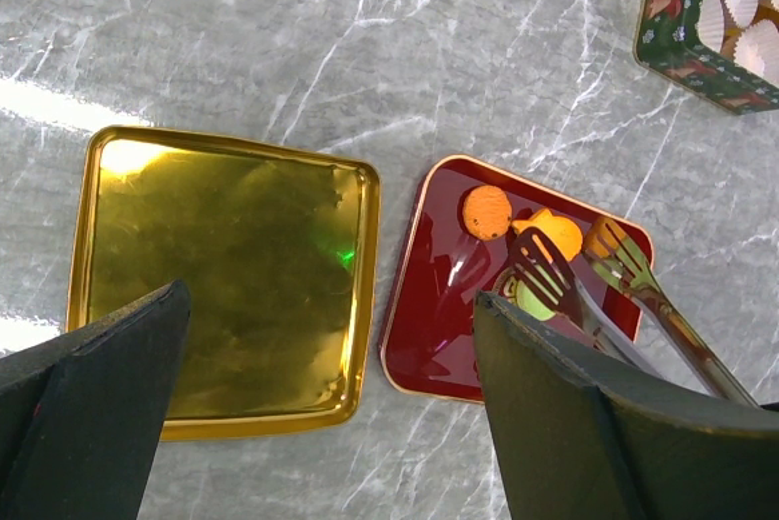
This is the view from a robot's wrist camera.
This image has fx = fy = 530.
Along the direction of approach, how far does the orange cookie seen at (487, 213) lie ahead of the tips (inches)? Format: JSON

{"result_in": 7.0}

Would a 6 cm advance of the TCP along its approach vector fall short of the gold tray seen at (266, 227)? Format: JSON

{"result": true}

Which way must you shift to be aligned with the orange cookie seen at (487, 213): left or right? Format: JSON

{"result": "right"}

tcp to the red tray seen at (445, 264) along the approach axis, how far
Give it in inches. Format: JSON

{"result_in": 5.8}

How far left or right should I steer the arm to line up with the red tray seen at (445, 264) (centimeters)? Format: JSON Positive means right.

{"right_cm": 7.4}

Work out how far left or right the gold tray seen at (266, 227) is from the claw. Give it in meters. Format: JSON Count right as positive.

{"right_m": -0.048}

